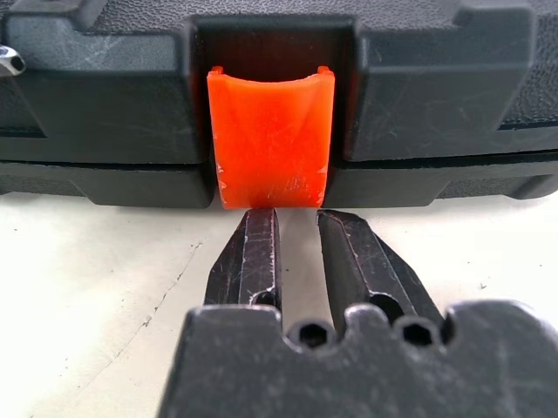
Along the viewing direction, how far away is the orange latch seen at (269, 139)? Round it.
8 centimetres.
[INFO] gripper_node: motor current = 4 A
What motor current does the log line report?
The log line reports a motor current of 4 A.
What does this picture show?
A dark gripper with two jaws reaches toward a bright orange latch on a black plastic case resting on a pale, scuffed surface.
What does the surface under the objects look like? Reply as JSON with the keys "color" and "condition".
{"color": "off-white", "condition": "scuffed and marked"}
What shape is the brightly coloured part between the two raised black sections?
It is roughly rectangular, with a curved dip along its top edge.
